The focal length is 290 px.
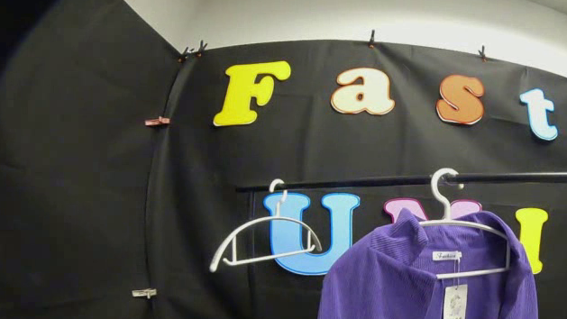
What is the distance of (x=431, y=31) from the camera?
3.586ft

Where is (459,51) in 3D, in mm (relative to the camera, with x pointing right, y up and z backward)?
(687, 578, -1014)

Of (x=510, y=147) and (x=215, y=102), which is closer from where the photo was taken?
(x=510, y=147)

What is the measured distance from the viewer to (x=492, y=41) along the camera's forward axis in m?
1.06

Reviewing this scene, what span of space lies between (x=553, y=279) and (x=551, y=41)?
143.2cm

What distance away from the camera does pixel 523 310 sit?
309 mm

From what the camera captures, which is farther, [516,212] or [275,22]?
[275,22]

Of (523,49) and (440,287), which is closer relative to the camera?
(440,287)

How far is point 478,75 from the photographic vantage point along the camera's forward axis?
95.6 centimetres

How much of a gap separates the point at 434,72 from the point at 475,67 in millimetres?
196

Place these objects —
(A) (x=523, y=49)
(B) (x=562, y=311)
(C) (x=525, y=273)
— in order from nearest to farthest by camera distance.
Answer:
(C) (x=525, y=273) → (B) (x=562, y=311) → (A) (x=523, y=49)

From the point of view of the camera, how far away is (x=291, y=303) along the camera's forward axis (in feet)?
3.02

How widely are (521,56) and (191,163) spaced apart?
1.54 m

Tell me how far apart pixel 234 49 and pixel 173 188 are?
0.70 metres

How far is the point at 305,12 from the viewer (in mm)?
1252

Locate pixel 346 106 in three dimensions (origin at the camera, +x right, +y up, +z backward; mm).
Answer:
(221, 224, -1043)

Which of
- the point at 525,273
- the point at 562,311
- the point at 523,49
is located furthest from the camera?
the point at 523,49

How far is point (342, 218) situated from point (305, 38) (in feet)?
2.89

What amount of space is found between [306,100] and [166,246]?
83.2cm

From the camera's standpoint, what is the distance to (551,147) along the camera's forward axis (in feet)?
2.55

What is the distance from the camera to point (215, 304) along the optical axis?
3.242ft

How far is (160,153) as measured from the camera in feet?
3.73

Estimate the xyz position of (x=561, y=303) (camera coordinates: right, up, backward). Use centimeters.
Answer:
(105.7, -63.0, -59.6)
